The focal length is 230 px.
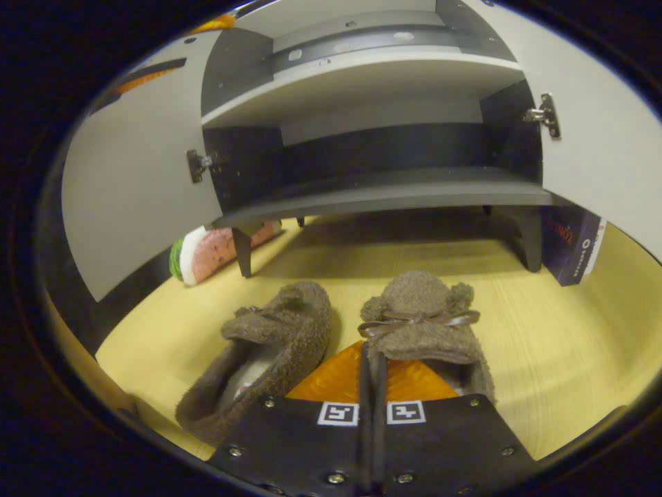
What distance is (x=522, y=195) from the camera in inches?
6.72

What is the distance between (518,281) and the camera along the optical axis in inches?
8.59

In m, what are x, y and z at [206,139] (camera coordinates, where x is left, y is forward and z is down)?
(0.219, 0.284, -0.203)

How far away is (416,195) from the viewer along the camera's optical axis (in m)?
0.226

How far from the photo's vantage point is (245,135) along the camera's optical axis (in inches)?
14.52

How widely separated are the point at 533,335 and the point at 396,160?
0.451 meters

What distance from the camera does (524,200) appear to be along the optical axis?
6.75 inches

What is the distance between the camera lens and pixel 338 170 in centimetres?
49.2

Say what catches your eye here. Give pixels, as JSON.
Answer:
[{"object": "ribbon bow", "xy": [423, 321]}, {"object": "dark blue box", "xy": [571, 245]}]

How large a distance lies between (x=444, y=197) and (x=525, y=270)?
0.189m

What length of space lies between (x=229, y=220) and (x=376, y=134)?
1.160 ft

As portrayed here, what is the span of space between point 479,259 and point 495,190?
0.143 metres

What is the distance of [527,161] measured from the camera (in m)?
0.196

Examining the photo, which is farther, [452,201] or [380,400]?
[452,201]

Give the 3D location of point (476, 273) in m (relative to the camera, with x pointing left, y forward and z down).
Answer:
(-0.206, 0.262, 0.041)

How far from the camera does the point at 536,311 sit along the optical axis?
16.6 cm

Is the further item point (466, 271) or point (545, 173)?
point (466, 271)

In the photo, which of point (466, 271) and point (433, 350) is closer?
point (433, 350)
